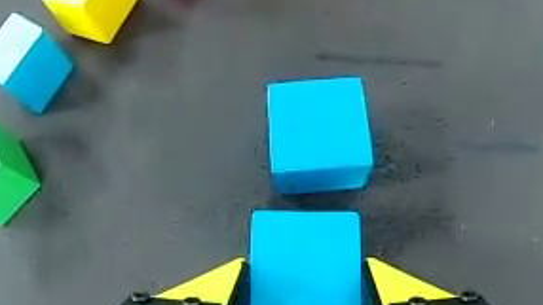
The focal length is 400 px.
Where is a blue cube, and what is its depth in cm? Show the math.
Location: (304, 264)
Endpoints: (249, 266), (359, 266)
Size in the image = 359 − 249 = 110 px
Real size ≈ 2.8 cm
Depth = focal length × real size / size in the image = 400 × 2.8 / 110 = 10.2 cm
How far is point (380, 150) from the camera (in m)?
0.148
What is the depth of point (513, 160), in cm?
14.7
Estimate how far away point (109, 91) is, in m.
0.157
